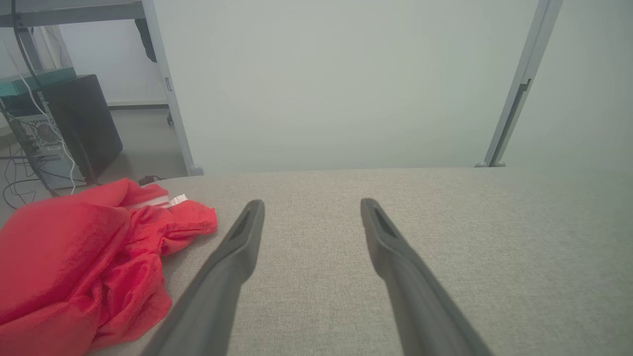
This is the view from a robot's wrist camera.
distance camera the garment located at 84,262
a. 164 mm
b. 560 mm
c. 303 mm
a. 164 mm
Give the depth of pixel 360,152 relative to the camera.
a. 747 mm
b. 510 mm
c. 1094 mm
a. 747 mm
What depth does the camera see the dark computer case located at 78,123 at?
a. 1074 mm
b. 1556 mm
a. 1074 mm
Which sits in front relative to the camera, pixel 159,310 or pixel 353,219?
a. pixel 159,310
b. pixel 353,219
a. pixel 159,310
